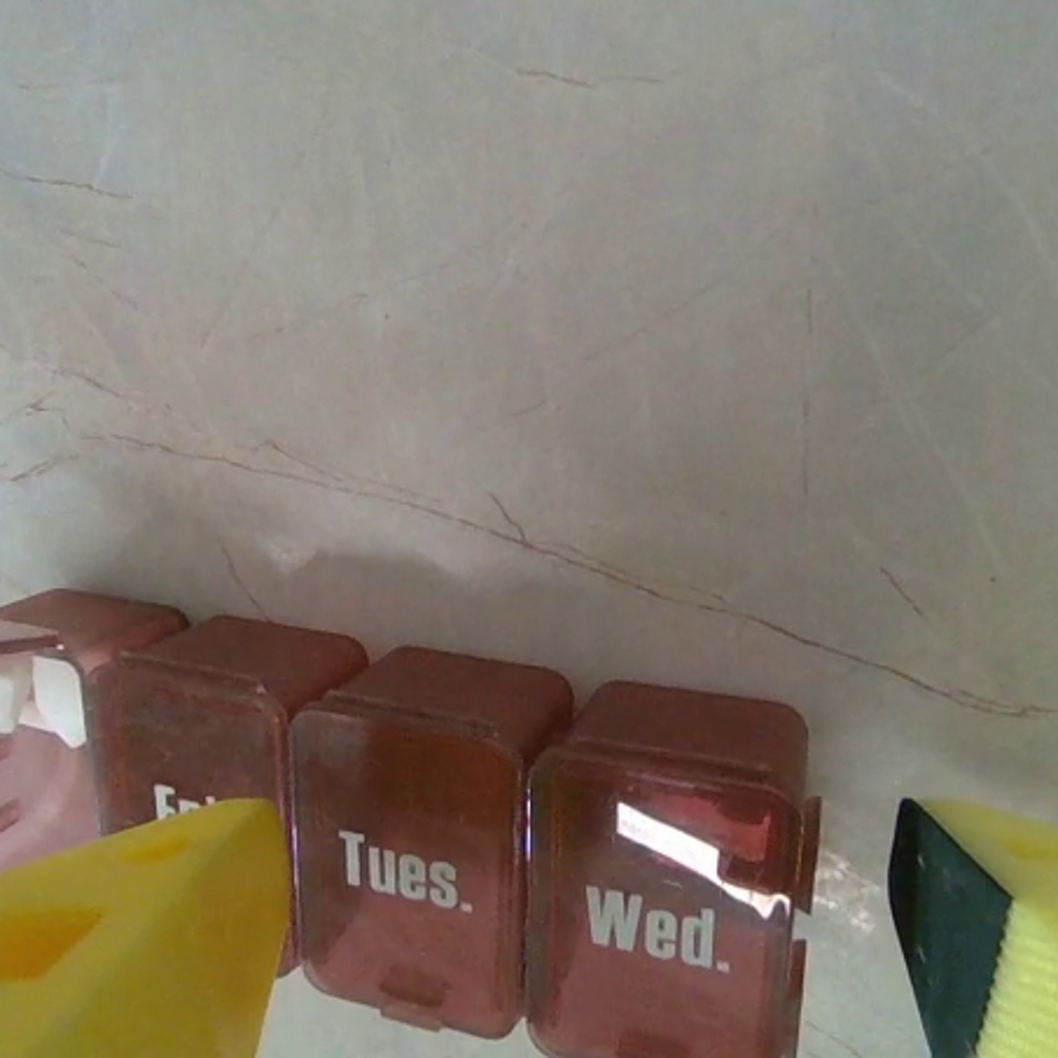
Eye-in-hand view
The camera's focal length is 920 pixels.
At its longest, the containers measure roughly 4 centimetres.
Straight-line distance, the containers located at (x=447, y=837) to the white pill located at (x=26, y=699): 6 centimetres.
The camera sees the containers at a depth of 10 centimetres.
